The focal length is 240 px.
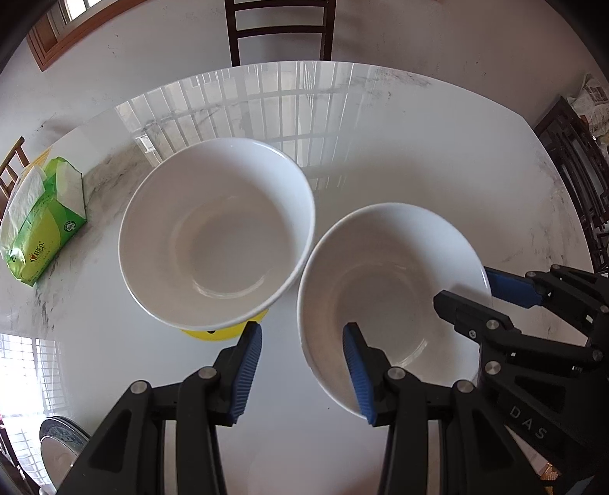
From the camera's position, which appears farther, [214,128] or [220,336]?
[214,128]

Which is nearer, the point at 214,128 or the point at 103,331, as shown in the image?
the point at 103,331

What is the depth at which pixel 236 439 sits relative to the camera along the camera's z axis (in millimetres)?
123

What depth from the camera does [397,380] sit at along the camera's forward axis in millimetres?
69

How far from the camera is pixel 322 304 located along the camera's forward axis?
0.141m

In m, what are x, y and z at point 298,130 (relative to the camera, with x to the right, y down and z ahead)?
(-0.005, -0.121, 0.225)

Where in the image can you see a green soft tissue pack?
[42,213]

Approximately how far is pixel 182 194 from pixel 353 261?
123 millimetres

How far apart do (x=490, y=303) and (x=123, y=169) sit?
35.3 centimetres

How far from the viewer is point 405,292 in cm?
15.8

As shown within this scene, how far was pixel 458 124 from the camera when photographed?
263 millimetres

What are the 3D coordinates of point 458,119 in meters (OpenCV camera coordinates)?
(0.234, -0.200, 0.267)

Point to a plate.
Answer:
(58, 441)

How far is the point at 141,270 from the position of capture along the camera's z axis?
11.3 cm

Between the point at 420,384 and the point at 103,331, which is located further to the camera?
the point at 103,331

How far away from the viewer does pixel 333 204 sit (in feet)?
0.635

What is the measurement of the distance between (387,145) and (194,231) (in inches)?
8.07

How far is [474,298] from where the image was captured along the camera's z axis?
115mm

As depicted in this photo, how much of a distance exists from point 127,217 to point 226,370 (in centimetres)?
10.8
